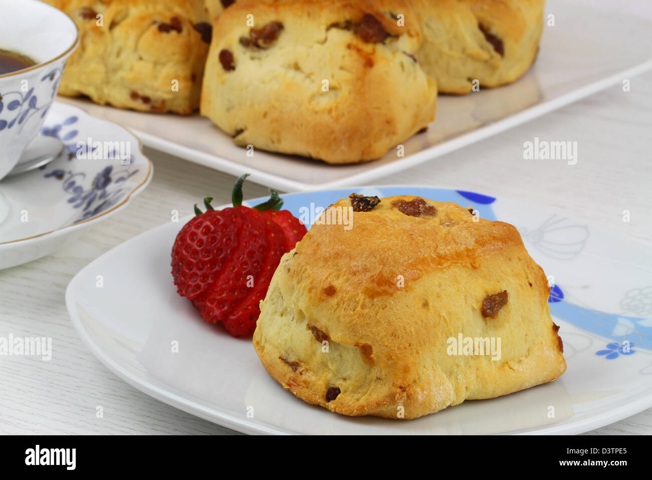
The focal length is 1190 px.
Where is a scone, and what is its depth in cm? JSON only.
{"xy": [408, 312], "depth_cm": 26.0}
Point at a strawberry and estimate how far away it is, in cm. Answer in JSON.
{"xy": [232, 258], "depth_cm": 29.7}
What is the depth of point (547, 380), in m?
0.269
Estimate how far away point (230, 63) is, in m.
0.394
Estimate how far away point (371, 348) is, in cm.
26.0
